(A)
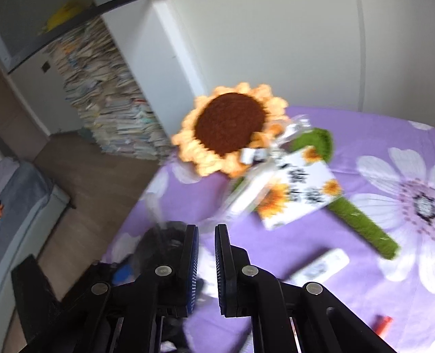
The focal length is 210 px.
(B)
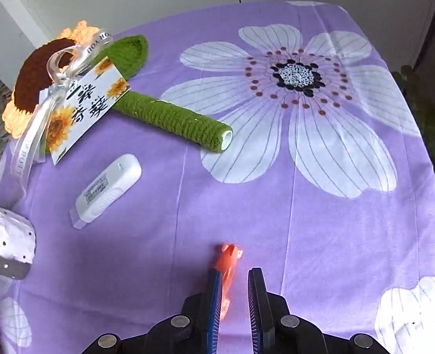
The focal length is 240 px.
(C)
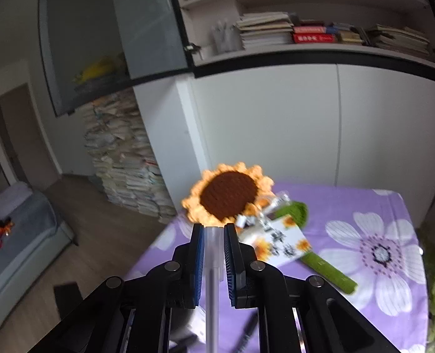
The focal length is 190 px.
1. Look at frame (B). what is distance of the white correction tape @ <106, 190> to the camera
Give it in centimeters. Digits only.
17.2
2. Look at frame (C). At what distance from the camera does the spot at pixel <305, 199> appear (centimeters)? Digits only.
42.5
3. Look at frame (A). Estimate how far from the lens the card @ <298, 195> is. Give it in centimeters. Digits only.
24.9
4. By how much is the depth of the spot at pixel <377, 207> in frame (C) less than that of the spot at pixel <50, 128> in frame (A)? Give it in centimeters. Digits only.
225.7
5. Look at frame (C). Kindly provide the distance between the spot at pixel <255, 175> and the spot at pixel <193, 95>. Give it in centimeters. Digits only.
42.5
